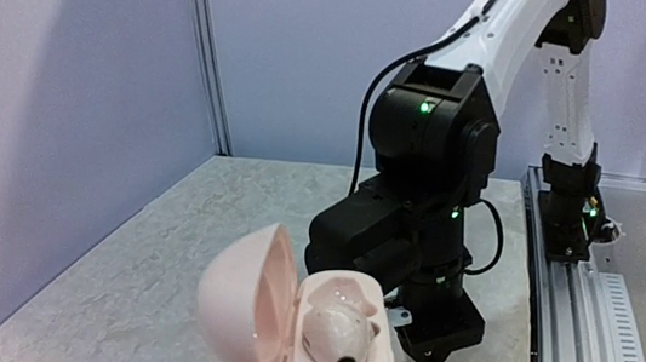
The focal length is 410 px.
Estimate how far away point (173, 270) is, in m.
0.586
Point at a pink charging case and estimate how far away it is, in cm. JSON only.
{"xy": [252, 308], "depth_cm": 6.7}
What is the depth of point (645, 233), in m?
0.554
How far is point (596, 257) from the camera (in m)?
0.525
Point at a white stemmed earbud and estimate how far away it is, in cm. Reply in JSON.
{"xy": [338, 333], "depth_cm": 7.0}
